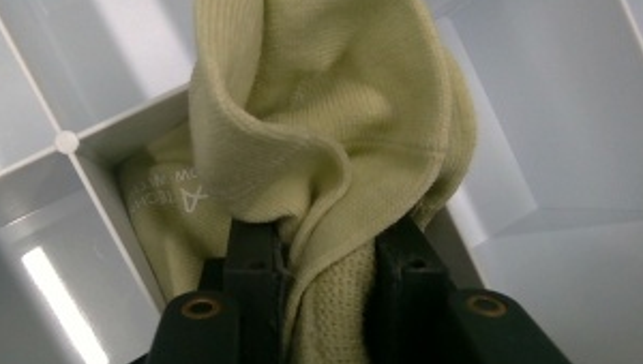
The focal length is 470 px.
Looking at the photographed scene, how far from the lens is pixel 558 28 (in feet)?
0.412

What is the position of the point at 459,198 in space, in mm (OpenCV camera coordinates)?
(43, 5, 153)

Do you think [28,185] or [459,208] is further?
[459,208]

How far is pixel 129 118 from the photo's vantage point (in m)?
0.079

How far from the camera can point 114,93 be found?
4.94 inches

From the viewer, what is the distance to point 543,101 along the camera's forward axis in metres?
0.140

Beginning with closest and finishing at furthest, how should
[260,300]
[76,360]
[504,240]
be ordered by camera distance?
1. [260,300]
2. [76,360]
3. [504,240]

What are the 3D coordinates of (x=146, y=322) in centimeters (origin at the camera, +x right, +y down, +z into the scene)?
(-4.9, 3.9, 12.4)

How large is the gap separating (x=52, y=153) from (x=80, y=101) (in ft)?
0.182

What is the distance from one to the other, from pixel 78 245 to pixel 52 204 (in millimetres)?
13

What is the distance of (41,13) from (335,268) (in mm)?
109

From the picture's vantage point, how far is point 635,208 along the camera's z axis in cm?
13.0

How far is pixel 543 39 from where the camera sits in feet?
0.429

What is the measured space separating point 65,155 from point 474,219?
0.122 m

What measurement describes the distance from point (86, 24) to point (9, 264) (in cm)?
6.9

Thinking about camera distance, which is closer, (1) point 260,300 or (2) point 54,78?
(1) point 260,300

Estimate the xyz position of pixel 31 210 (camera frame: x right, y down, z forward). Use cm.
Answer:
(-7.6, 0.8, 11.5)

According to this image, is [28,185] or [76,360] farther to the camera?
[76,360]

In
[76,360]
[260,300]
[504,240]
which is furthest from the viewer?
[504,240]

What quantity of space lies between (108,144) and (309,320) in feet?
0.166

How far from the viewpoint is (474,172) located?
15.5cm

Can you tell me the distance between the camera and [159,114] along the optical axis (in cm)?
8.7

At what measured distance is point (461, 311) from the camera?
65 millimetres
